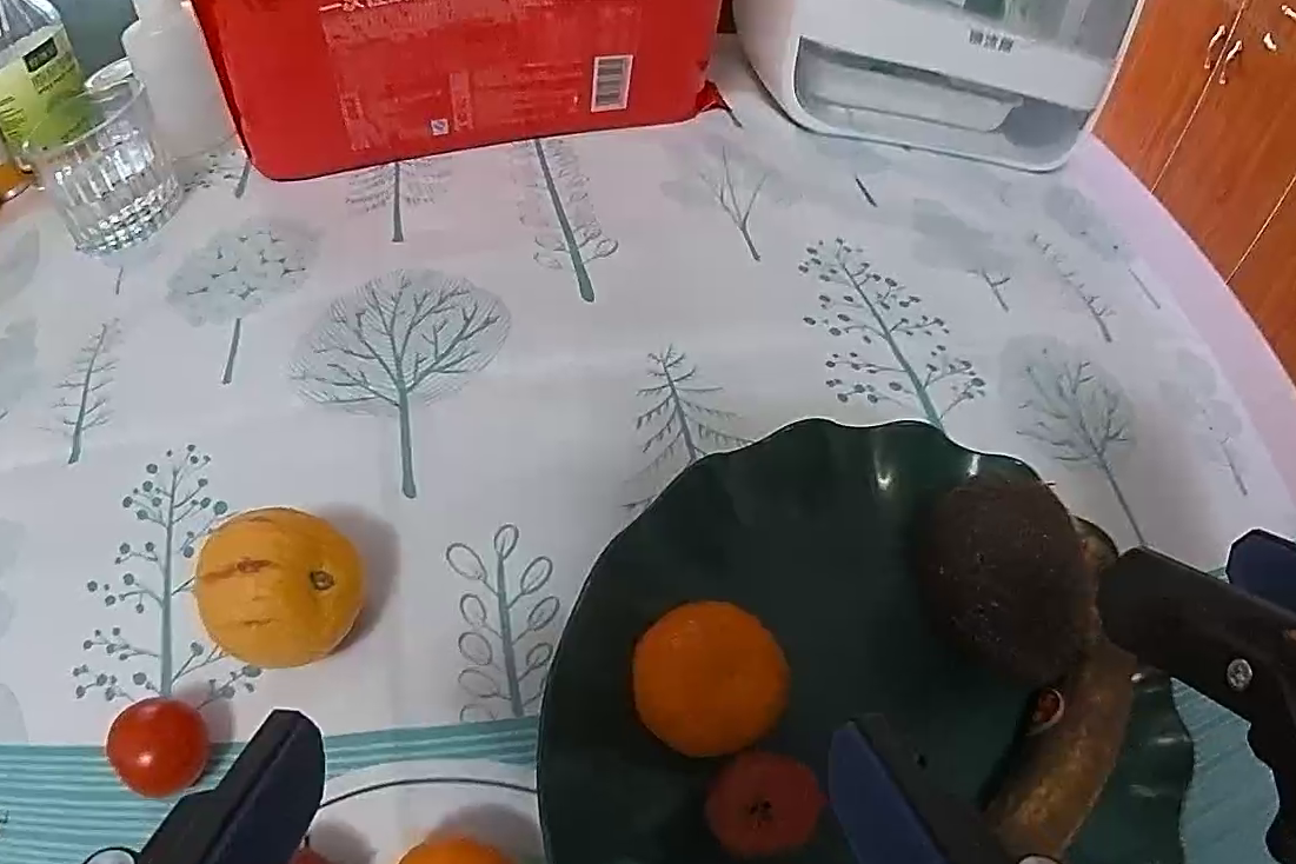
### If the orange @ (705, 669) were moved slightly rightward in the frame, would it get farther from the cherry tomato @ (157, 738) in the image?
yes

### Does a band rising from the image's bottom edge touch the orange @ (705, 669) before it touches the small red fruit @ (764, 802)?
no

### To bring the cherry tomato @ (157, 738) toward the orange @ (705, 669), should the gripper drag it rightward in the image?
yes

